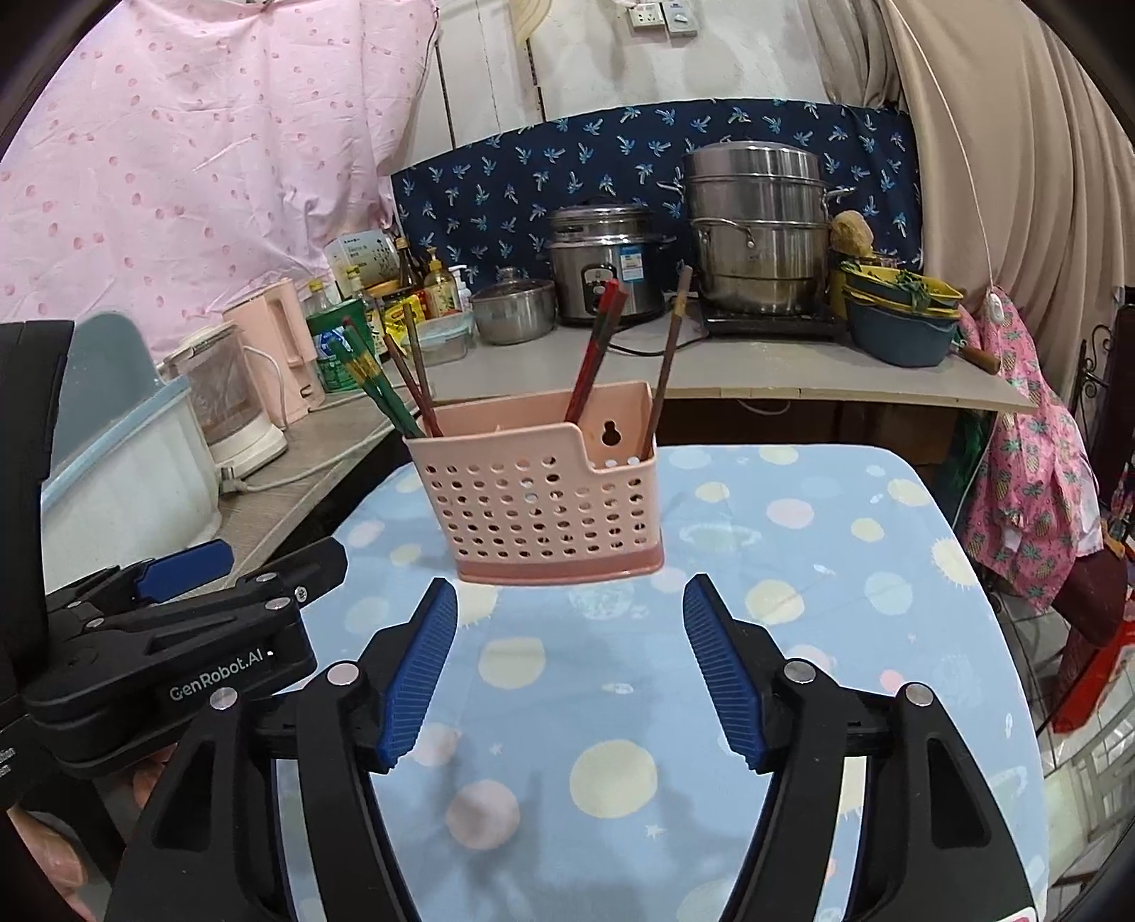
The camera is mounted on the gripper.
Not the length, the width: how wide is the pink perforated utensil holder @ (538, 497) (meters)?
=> 0.179
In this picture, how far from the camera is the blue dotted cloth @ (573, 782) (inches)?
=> 8.7
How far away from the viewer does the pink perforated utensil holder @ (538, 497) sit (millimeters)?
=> 326
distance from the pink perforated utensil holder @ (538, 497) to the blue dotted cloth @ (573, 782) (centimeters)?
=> 20.2
